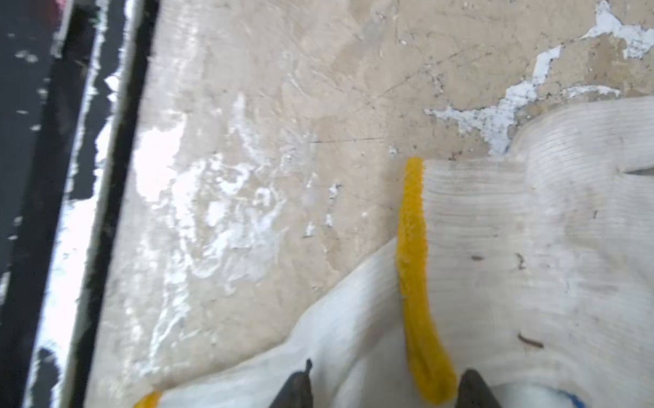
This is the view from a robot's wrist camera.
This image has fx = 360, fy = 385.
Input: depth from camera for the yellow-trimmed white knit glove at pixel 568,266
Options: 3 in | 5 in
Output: 5 in
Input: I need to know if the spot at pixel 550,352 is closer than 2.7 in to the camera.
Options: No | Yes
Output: No
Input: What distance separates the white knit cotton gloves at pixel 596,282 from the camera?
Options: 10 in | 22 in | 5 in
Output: 5 in
